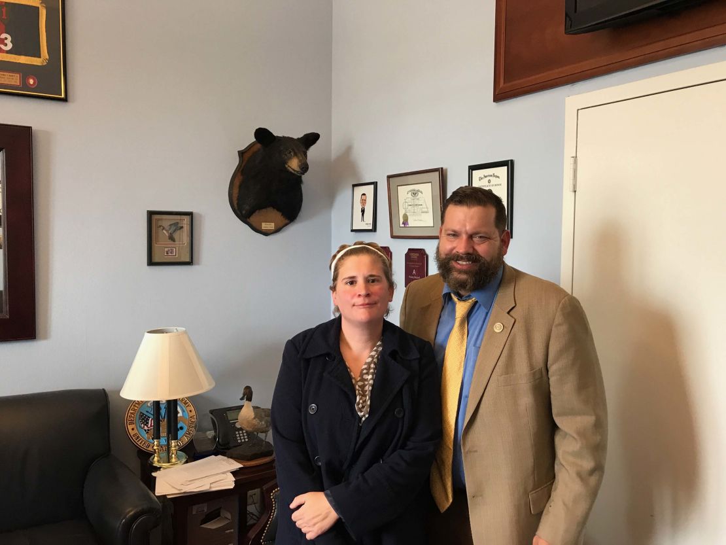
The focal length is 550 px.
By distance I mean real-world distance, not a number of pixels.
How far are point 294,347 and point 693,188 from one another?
1.17 m

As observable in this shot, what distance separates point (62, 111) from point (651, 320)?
241 cm

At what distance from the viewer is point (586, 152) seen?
1.75 m

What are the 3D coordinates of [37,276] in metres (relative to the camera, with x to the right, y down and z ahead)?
(-1.38, 0.02, 2.34)

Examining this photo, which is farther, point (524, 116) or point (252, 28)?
point (252, 28)

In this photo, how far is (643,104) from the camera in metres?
1.61

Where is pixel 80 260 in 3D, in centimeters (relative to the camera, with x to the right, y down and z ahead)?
(-124, -5, 241)

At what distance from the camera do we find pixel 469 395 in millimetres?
1415

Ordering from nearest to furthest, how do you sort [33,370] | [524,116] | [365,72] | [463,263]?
[463,263]
[524,116]
[33,370]
[365,72]

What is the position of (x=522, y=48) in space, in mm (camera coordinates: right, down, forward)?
(569, -799, 1974)

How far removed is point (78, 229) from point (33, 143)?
0.39 meters

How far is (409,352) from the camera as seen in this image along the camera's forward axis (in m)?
1.49

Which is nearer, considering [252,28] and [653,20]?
[653,20]

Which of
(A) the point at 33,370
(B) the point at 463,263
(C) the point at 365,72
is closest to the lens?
(B) the point at 463,263

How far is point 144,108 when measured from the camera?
2.54 m

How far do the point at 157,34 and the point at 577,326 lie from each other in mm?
2276

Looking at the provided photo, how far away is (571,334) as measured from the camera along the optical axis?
1357 mm

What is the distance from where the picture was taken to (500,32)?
205cm

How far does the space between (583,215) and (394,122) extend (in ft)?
3.74

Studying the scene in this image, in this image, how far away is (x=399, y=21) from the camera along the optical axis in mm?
2561

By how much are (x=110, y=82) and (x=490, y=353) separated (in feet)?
6.84

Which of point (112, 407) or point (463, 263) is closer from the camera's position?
point (463, 263)

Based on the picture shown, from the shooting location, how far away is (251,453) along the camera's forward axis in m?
2.36
